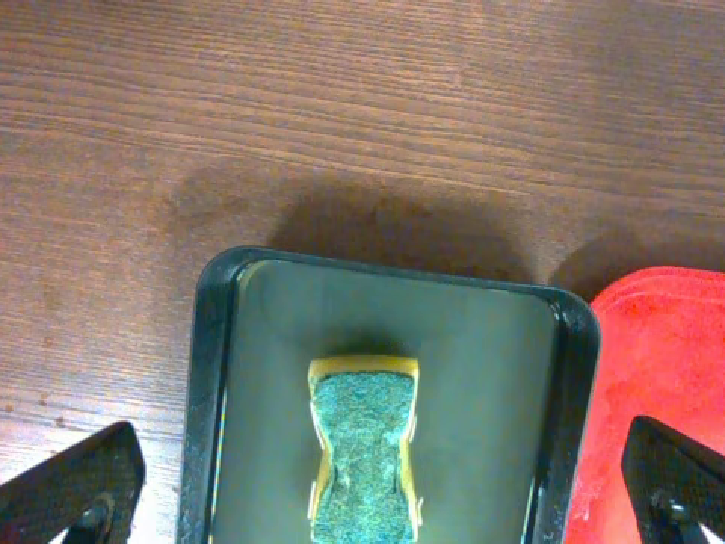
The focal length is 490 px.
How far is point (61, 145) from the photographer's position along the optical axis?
10.82 inches

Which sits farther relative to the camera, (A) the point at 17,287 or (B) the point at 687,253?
(A) the point at 17,287

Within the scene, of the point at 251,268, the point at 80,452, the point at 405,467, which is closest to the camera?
the point at 80,452

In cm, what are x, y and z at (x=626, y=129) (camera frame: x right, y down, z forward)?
(14.0, -7.6, 25.2)

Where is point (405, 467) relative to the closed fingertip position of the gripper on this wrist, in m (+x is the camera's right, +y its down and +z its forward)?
(0.018, 0.064, 0.149)

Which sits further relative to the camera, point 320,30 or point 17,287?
point 17,287

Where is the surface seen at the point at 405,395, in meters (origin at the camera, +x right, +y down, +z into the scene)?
(0.021, 0.060, 0.238)

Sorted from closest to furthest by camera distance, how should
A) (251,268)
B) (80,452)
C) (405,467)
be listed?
1. (80,452)
2. (405,467)
3. (251,268)

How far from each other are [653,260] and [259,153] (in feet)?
0.723

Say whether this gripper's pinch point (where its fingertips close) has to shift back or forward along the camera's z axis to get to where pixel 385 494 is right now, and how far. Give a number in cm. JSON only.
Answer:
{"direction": "forward", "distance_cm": 14.9}

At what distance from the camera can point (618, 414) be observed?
0.855 ft

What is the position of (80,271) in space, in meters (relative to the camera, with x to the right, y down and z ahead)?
(-0.156, 0.000, 0.279)

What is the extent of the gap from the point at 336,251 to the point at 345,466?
110 mm

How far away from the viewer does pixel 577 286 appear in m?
0.260

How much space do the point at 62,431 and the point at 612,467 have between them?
1.021 ft

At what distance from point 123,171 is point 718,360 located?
340mm

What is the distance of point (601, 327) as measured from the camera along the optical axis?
0.257 metres

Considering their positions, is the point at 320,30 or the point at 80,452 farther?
the point at 320,30

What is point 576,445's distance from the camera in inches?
9.14

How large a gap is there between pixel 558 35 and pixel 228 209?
0.649 feet

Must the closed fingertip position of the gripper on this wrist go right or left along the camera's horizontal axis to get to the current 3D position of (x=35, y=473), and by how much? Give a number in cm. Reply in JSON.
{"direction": "left", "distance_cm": 5.2}

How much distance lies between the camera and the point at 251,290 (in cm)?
26.7

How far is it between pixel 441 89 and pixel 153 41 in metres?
0.157

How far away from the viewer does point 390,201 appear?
264 millimetres

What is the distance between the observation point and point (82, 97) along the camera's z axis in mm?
272

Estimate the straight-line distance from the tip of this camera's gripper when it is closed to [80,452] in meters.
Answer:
0.052

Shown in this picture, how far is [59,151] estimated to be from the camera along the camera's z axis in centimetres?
27.5
